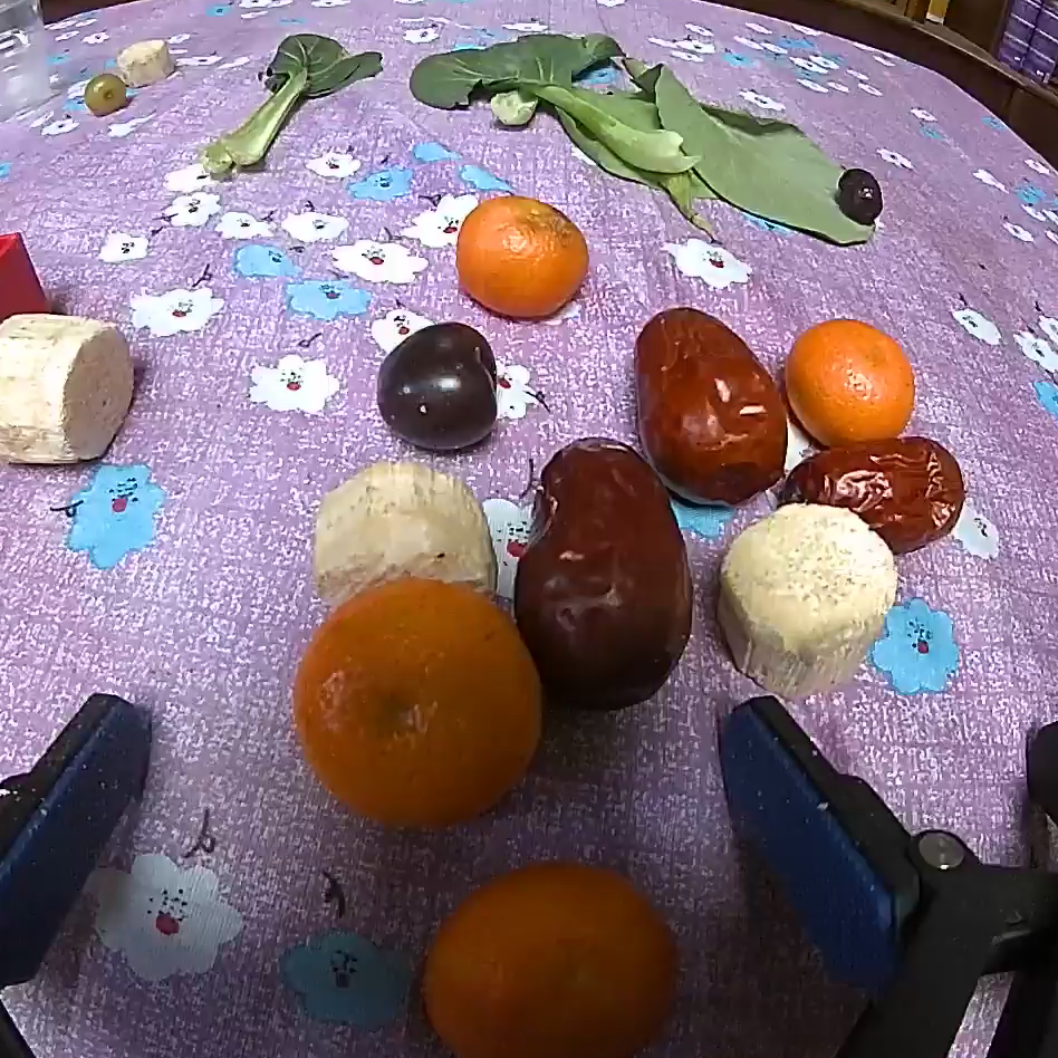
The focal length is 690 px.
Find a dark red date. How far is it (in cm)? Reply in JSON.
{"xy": [603, 575], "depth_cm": 9.9}
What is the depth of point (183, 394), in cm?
15.8
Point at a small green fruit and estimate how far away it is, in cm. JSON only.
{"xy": [105, 92], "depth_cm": 27.3}
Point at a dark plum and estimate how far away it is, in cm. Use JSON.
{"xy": [438, 385], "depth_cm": 13.4}
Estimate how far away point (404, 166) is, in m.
0.221
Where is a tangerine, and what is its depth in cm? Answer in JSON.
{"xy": [416, 699], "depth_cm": 8.5}
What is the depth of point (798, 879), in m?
0.075
